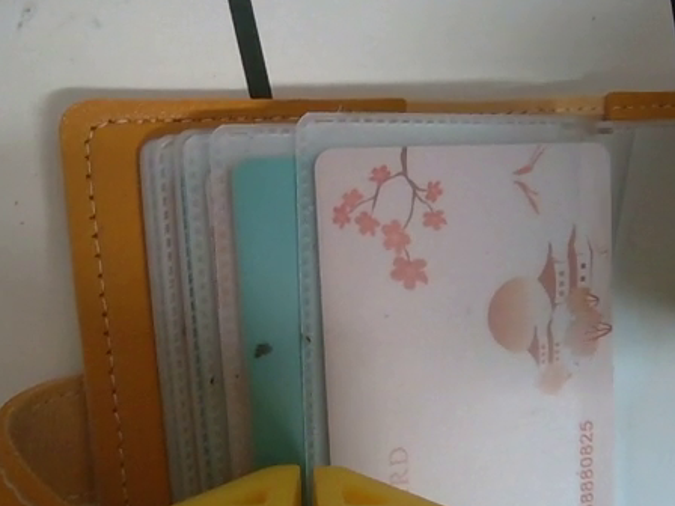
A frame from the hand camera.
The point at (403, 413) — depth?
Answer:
~9.8 cm
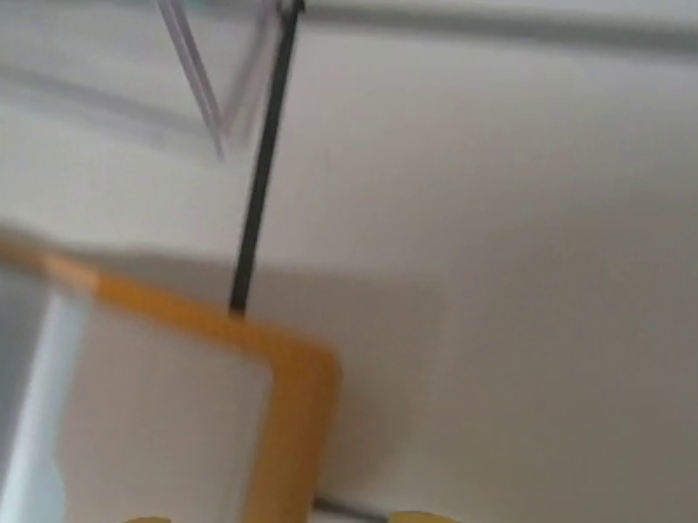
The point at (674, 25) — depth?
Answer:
~13.5 cm
